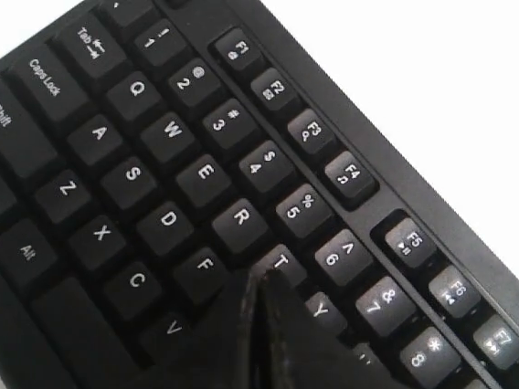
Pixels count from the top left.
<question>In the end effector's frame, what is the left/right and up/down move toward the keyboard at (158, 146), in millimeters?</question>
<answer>32 mm to the left, 38 mm up</answer>
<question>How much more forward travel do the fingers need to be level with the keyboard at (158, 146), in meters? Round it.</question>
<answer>0.05 m</answer>
